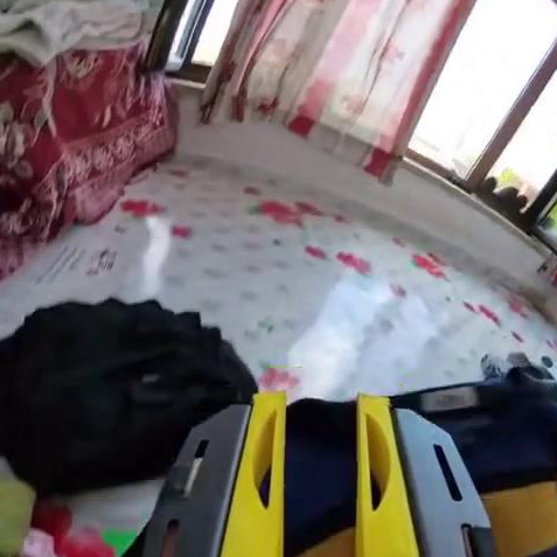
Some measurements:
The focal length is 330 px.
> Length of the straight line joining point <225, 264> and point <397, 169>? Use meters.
1.139 m
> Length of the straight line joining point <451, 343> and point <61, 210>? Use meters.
1.146 m
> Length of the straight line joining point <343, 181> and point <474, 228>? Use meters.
0.793 m
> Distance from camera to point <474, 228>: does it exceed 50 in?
yes
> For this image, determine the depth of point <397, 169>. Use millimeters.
1597 mm
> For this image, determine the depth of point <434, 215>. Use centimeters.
169.6 cm
